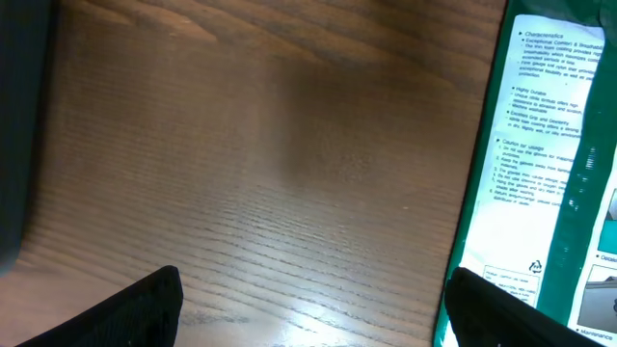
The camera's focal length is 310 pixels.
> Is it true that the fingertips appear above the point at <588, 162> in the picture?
no
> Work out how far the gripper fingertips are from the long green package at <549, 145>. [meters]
0.180 metres
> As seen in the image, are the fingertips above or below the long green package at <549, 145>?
below
